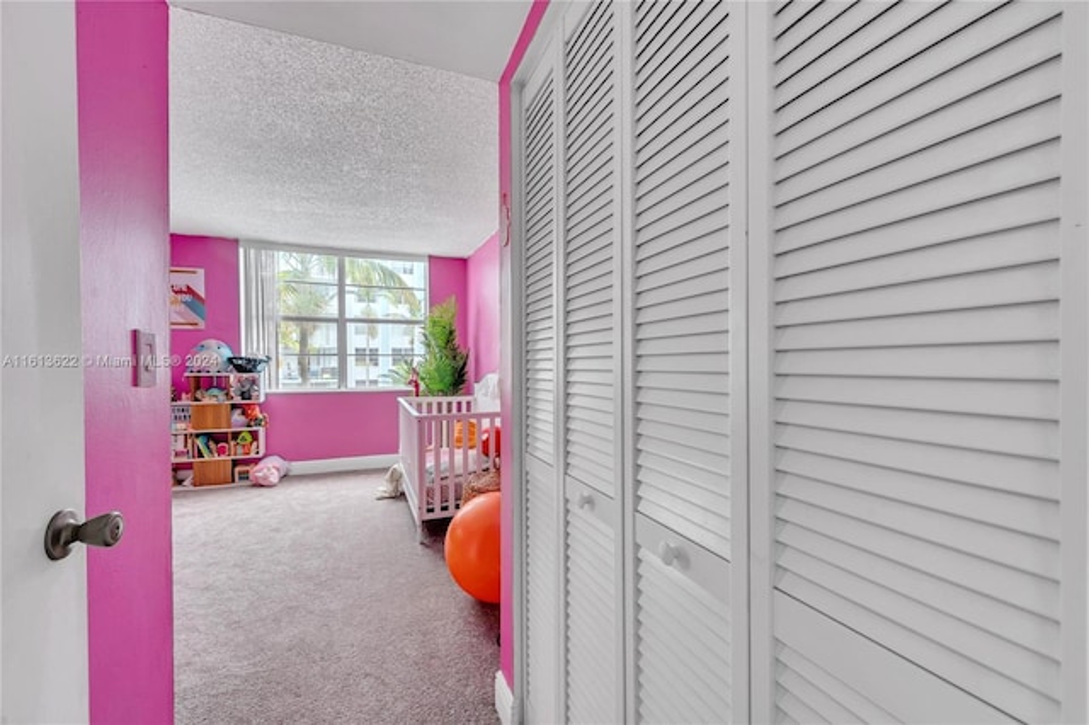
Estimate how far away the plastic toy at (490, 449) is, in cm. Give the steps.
Opposite edges: (495, 425), (495, 468)
True size ≈ 30.9 cm
Size in pixels = 468 - 425 = 43 px
Focal length ≈ 480 px
Depth = focal length · true size / size in pixels = 480 · 30.9 / 43 = 344.9 cm
